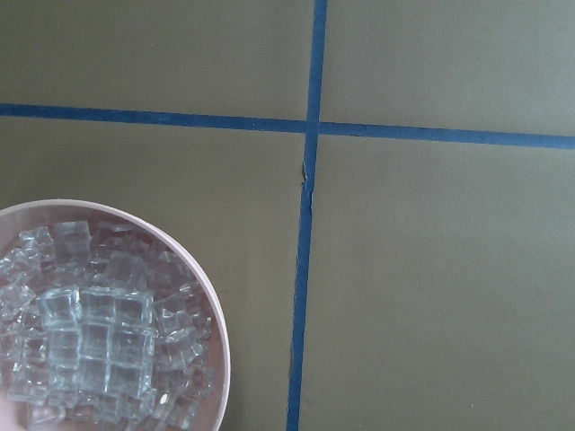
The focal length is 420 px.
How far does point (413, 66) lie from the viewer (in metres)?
0.336

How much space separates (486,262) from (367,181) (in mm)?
118

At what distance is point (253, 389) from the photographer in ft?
1.141

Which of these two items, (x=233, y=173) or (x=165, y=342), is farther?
(x=233, y=173)

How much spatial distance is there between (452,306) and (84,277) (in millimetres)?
284

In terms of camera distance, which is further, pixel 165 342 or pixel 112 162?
pixel 112 162

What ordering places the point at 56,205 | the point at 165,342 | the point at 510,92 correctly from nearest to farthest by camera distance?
the point at 56,205, the point at 165,342, the point at 510,92

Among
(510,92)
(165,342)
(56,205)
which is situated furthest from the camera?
(510,92)

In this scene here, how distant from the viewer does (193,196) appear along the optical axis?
343mm

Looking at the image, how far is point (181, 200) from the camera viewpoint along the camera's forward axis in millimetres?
343

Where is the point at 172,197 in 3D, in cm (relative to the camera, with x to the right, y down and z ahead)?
(-9.6, -1.3, 34.4)

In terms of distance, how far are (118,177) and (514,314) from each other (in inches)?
13.62

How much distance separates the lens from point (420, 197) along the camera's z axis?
13.37 inches

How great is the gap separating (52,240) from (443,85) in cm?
31.7

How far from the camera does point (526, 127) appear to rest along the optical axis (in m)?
0.336

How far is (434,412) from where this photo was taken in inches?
13.61

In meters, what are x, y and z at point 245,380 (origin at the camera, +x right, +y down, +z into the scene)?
(-0.036, 0.139, 0.348)

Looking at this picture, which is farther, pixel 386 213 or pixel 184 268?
pixel 386 213

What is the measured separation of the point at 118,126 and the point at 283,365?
0.792ft

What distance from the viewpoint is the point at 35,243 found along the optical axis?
11.31 inches

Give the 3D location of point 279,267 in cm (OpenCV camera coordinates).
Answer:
(-0.7, 4.4, 34.4)

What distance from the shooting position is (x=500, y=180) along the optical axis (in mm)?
338

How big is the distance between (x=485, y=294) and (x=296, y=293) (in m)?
0.156
